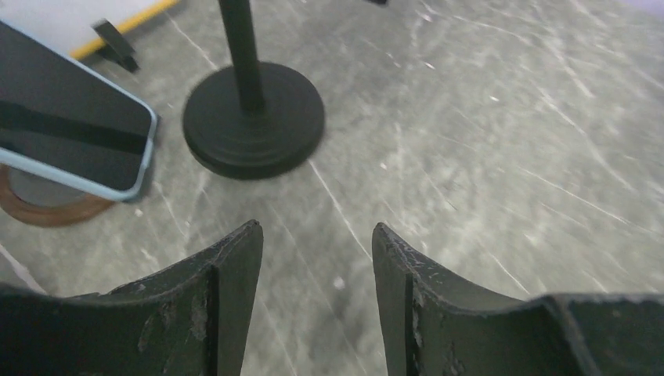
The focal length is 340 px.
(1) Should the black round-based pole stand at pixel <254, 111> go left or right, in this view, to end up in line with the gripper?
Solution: right
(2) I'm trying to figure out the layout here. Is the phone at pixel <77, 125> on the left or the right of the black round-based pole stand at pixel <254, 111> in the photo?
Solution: left
